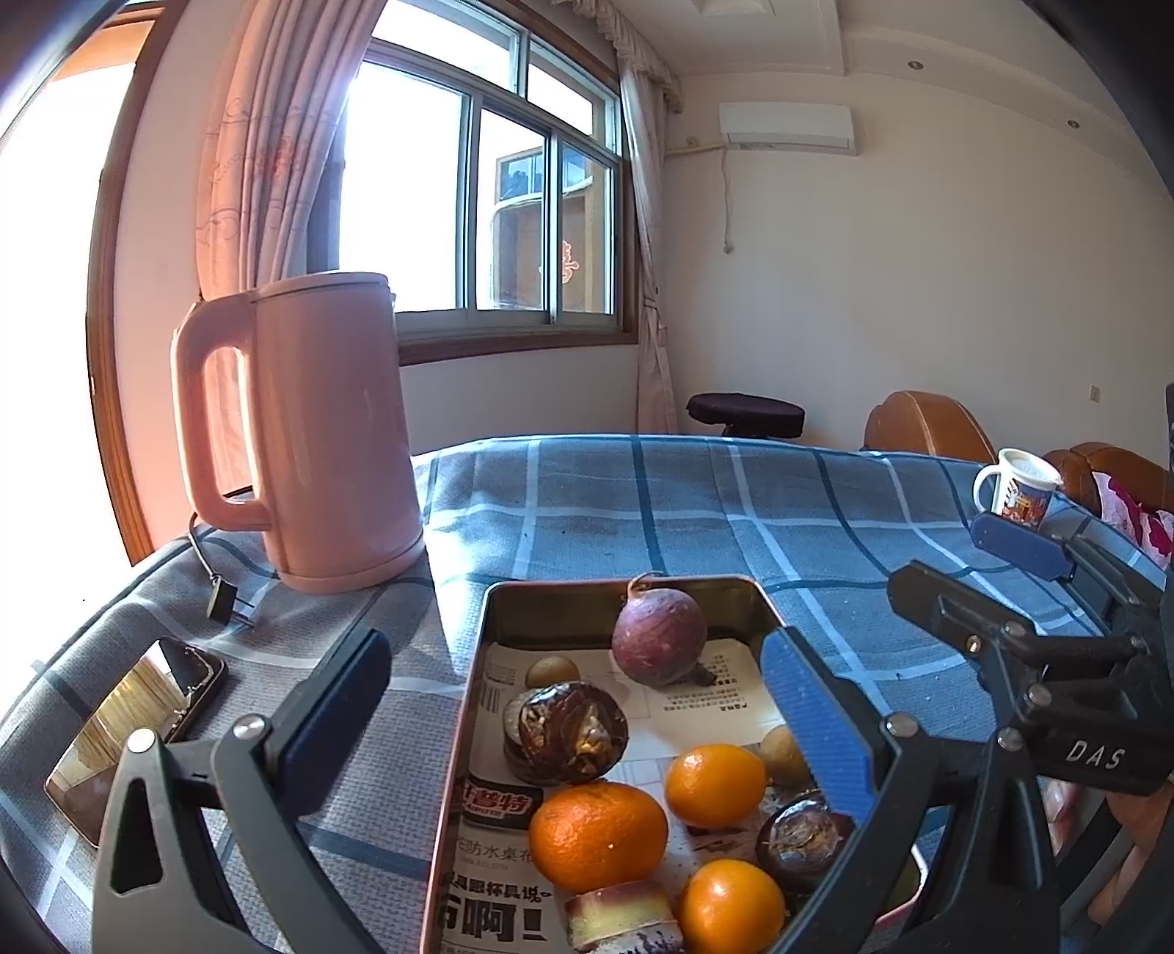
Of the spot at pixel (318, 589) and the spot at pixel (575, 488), the spot at pixel (318, 589) is lower.
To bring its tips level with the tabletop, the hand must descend 9.3 cm.
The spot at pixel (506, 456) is 4.4 cm above the tabletop.
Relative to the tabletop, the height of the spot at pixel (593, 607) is 2.6 cm.
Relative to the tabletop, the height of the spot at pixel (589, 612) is 2.3 cm.
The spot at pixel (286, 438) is 11.2 cm above the tabletop.
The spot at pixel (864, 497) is 1.8 cm above the tabletop.
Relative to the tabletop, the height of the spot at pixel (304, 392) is 14.2 cm.
